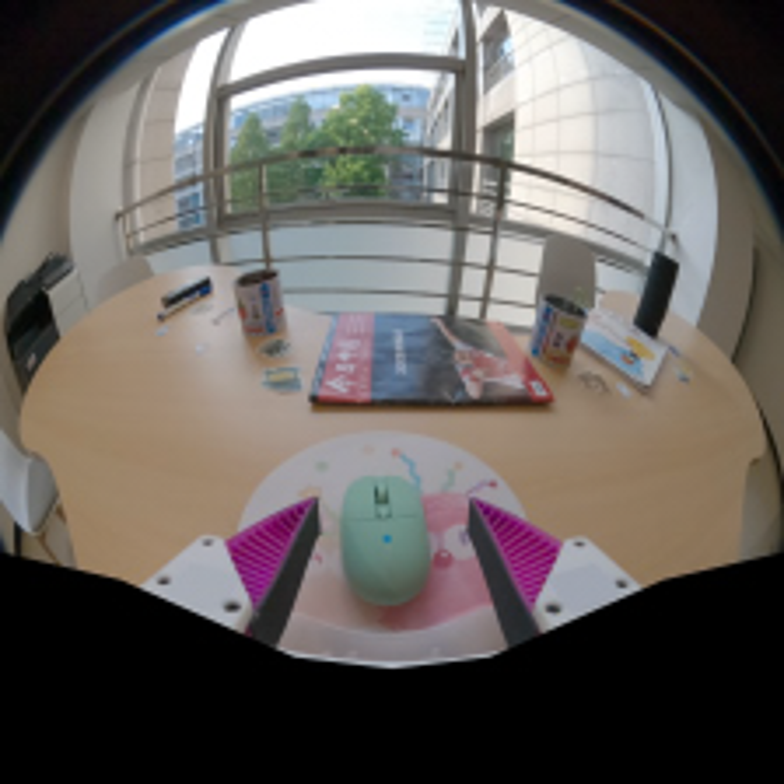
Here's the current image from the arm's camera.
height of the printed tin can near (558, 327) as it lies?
3.3 in

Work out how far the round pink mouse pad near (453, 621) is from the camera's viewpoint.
6.1 in

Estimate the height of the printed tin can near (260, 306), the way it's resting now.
3.4 in

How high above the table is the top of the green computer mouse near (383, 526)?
1.6 in

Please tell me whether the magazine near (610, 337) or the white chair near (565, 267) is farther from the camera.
the white chair

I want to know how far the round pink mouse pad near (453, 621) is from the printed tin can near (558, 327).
14.3 in

